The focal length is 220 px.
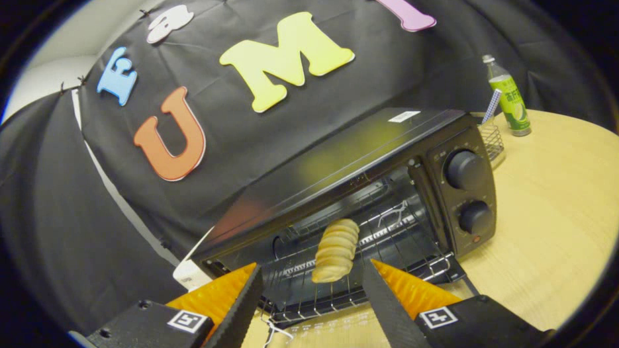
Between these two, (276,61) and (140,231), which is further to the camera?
(140,231)

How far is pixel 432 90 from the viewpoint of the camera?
522 millimetres

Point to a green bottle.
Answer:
(509,100)

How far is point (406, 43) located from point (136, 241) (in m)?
1.25

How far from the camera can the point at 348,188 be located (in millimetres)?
159

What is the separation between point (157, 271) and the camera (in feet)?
2.07

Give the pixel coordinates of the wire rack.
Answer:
(347, 278)

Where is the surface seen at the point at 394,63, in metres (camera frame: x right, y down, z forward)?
(0.241, -0.369, 0.514)

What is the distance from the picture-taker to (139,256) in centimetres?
60.7

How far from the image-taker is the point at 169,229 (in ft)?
2.31

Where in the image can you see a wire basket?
[491, 139]

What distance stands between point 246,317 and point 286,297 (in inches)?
8.01

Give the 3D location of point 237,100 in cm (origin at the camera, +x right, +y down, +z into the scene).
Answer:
(-22.0, -26.2, 60.5)

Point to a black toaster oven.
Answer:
(347, 159)

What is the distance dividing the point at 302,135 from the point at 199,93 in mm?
399

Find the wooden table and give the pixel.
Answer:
(552, 219)

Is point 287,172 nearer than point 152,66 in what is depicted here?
Yes

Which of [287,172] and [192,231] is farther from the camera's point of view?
[192,231]

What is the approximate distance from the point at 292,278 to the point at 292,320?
0.09 m

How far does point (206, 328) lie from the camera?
0.06m

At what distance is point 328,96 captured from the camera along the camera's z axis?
565 mm

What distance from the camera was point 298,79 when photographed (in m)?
0.57
